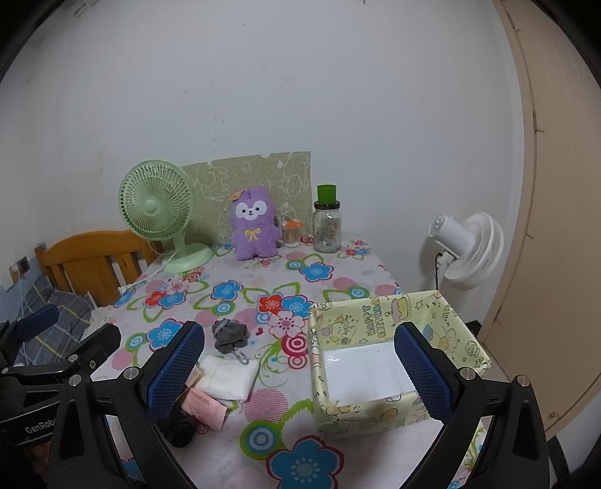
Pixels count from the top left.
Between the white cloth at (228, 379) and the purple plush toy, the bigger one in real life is the purple plush toy.
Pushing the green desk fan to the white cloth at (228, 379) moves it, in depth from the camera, closer
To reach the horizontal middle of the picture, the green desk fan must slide right.
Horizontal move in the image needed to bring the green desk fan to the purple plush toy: right.
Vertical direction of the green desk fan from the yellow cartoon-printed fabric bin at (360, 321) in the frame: up
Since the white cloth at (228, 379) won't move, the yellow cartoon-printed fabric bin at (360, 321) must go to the left in the image to meet it.
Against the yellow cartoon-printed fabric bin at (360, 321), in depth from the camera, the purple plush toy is farther.
